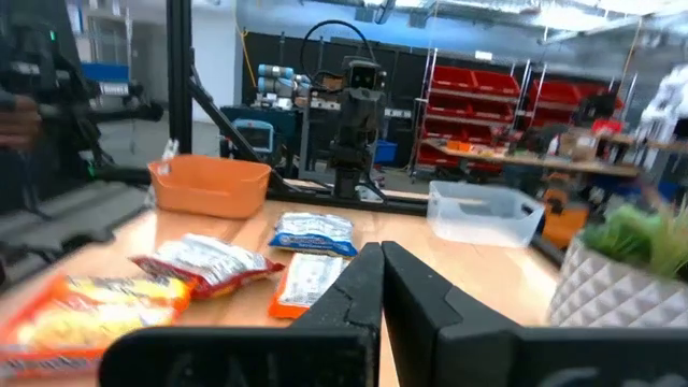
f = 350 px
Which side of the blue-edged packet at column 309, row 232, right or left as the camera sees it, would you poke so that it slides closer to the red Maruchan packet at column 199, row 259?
Right
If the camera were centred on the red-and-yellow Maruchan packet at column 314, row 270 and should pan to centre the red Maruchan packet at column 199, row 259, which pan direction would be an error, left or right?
Right
